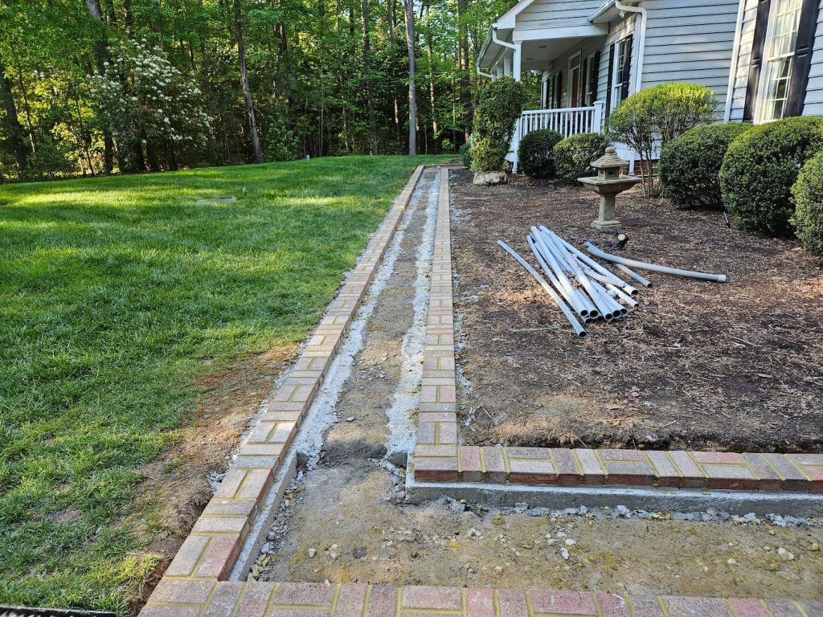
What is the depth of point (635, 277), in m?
4.248
